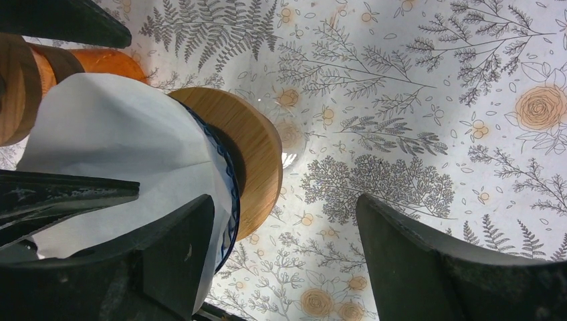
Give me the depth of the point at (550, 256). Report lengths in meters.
0.284 m.
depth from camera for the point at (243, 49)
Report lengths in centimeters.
30.4 cm.
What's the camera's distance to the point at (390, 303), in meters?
0.100 m.
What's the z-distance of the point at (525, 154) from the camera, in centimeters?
27.1 cm.
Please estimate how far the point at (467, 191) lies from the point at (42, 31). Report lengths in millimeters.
352 mm.
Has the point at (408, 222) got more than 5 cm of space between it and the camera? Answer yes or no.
Yes.
